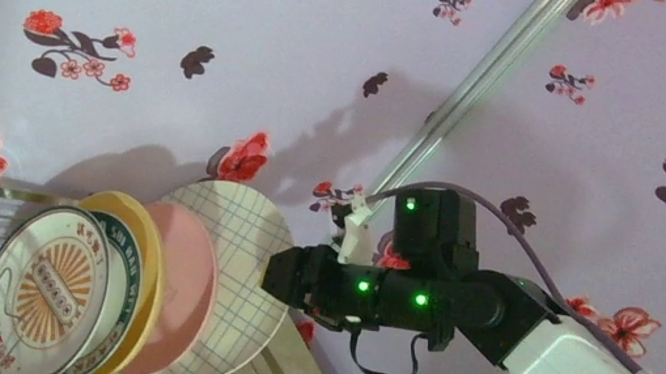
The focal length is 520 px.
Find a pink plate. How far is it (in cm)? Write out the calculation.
Location: (187, 243)
Edge pixels: (161, 370), (187, 208)
Size in the image = √((187 − 161)² + (370 − 208)²) = 164 px
Real size ≈ 17.5 cm
Distance from the camera = focal length × real size ÷ size in the image = 520 × 17.5 ÷ 164 = 55.5 cm
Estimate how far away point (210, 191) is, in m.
0.659
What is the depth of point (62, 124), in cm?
55.8
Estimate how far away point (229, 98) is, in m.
0.632
